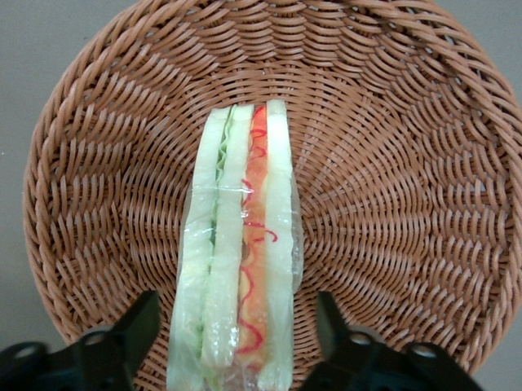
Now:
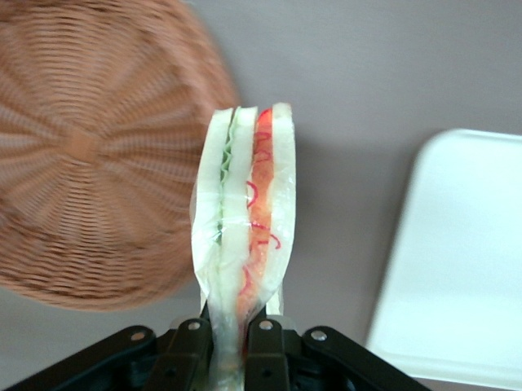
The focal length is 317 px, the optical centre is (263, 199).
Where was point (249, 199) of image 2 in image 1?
moved
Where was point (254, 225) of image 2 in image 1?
moved
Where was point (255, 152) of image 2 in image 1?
moved
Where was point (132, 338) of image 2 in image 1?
on the gripper
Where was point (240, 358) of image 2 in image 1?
moved
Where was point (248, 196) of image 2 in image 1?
moved
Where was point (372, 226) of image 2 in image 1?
out of view
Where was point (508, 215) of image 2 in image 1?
out of view
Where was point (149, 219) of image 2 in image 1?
[305, 332]
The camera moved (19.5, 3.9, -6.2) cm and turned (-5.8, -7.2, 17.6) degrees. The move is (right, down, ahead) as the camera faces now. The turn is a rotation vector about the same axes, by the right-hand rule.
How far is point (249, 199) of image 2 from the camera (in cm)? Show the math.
Same point in image 1: it moved, so can't triangulate
Depth by eye ≈ 14.7 cm
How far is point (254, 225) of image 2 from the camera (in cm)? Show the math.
Same point in image 1: it moved, so can't triangulate
Depth by eye ≈ 14.2 cm
